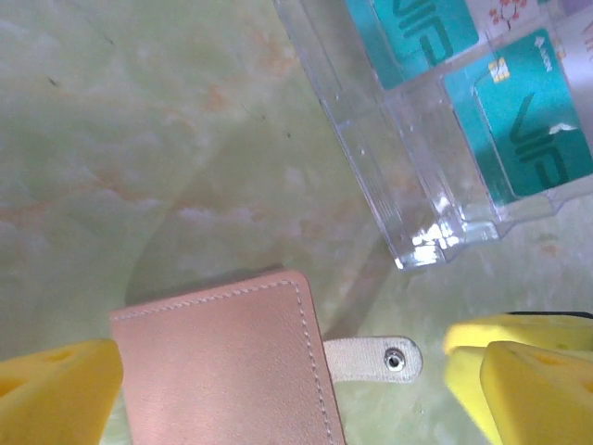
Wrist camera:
Is pixel (218, 235) nearer to the point the photo was taken from than pixel (517, 68)? True or false?
Answer:
true
How distant is pixel (349, 264) from pixel (218, 235)? Measure in cm.
Answer:
roughly 8.1 cm
Measure pixel (166, 393) to pixel (396, 83), straight line. Measure in cm.
Answer:
roughly 19.2 cm
Compute the depth of pixel (396, 83) in camera coordinates. Measure in cm.
Answer:
roughly 21.0 cm
